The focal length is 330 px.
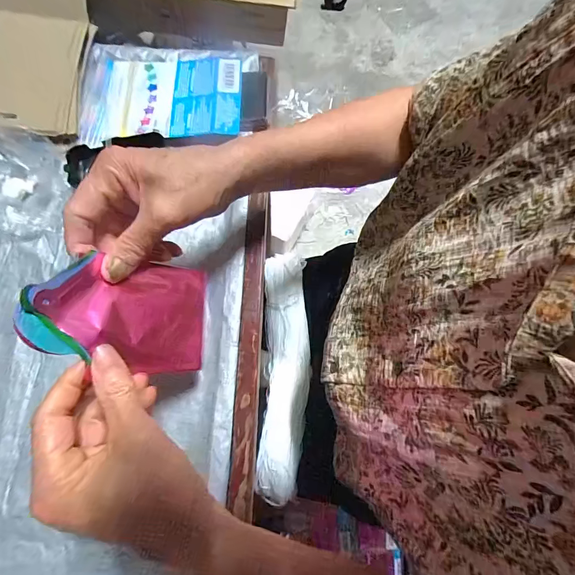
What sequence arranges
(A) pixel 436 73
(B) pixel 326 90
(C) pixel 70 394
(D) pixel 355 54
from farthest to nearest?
(D) pixel 355 54 → (B) pixel 326 90 → (A) pixel 436 73 → (C) pixel 70 394

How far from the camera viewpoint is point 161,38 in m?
1.00

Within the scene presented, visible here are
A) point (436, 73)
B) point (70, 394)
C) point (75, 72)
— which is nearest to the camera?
point (70, 394)

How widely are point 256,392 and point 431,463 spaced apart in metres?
0.17

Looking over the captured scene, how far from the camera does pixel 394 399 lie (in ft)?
0.86

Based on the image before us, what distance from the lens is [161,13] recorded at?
0.89m

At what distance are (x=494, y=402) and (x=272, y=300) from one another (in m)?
0.37

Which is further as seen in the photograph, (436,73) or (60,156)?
(60,156)

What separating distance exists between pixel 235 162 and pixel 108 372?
0.568 ft

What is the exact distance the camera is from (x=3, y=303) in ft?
1.17

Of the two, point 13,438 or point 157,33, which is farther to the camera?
point 157,33

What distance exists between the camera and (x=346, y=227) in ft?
3.77

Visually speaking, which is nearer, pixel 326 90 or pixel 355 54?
pixel 326 90

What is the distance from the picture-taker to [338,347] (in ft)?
1.15

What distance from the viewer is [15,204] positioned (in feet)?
1.20

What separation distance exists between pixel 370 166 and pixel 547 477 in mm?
281

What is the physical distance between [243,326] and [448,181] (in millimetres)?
236

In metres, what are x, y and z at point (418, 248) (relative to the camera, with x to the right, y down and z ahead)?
(0.105, -0.031, 0.266)

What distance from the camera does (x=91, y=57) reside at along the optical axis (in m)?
0.41

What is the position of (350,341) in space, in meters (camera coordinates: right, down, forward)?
(0.065, 0.056, 0.345)

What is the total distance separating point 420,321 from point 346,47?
156.3 centimetres

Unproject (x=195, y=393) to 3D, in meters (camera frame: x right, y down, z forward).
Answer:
(-0.092, 0.106, 0.334)

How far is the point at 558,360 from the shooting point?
160mm
